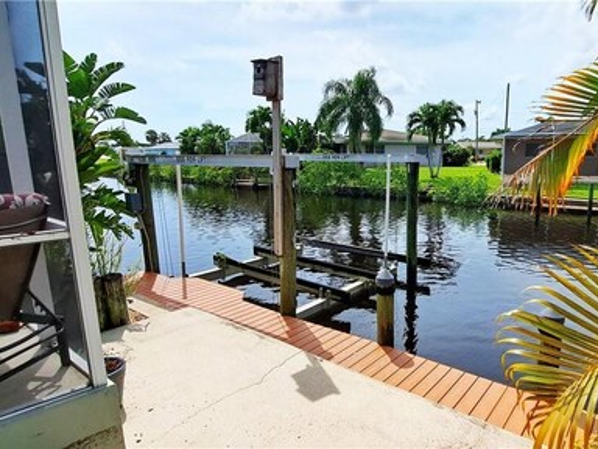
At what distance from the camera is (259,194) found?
2799 cm

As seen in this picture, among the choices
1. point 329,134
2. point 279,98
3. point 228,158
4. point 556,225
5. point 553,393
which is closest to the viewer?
point 553,393

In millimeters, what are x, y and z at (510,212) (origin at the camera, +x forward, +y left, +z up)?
(17702, -9006, 500)

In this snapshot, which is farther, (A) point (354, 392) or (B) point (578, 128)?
(A) point (354, 392)

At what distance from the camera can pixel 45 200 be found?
236cm

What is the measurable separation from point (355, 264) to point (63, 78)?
30.6 feet

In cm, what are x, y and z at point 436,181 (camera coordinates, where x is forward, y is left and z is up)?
(2253, -731, 226)

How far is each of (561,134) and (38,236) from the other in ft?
8.31

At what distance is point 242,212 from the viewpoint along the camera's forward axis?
2114 cm

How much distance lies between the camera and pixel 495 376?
5404 millimetres

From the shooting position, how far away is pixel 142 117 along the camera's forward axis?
17.9ft

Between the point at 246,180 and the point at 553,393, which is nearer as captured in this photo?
the point at 553,393

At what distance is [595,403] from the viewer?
1.16 meters

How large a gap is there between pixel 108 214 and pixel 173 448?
3.08 meters

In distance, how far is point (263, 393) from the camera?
347 cm

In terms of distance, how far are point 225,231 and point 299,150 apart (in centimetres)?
1728

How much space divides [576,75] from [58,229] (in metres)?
2.50

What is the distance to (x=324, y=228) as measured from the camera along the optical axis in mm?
16600

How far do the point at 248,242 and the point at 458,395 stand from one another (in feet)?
38.8

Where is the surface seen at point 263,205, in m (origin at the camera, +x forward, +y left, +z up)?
(23.43, 1.65, 1.00)

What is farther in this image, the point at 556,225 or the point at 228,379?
the point at 556,225

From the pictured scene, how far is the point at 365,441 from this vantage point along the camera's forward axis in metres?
2.80

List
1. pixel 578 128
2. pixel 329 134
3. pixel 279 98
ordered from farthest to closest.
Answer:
pixel 329 134 → pixel 279 98 → pixel 578 128
